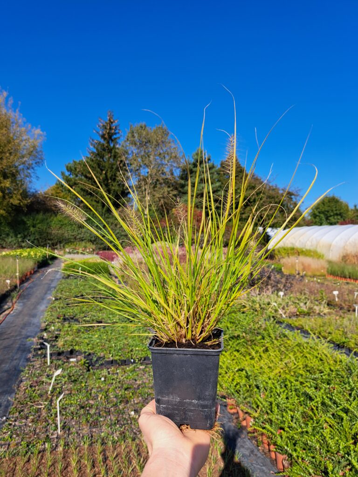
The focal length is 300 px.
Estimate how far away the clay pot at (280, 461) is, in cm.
192.6
